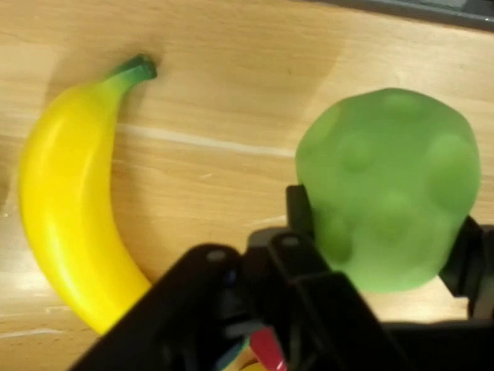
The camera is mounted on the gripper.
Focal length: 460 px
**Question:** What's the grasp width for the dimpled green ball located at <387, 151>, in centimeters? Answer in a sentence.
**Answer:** For the dimpled green ball located at <387, 151>, the width is 5 cm.

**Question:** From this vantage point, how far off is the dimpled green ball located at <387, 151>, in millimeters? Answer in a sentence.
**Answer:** The range from the camera to the dimpled green ball located at <387, 151> is 133 mm.

